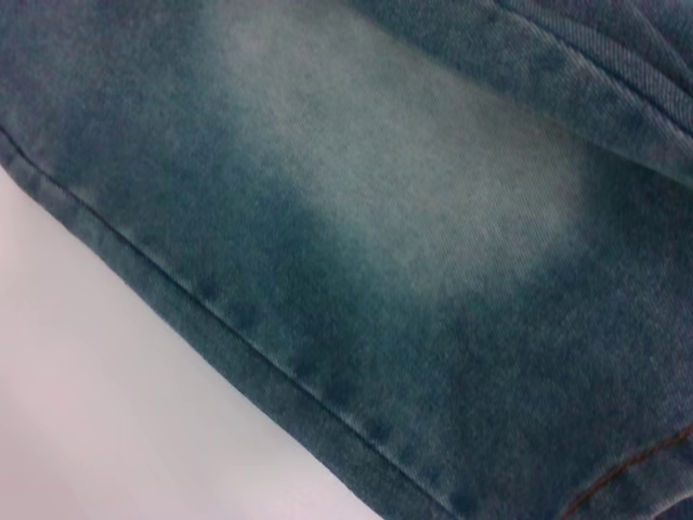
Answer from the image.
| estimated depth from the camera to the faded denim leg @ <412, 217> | 23 centimetres |
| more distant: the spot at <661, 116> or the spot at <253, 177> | the spot at <253, 177> |
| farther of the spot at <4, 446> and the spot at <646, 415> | the spot at <4, 446> |
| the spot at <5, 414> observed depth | 27 centimetres |
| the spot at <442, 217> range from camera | 23 centimetres |
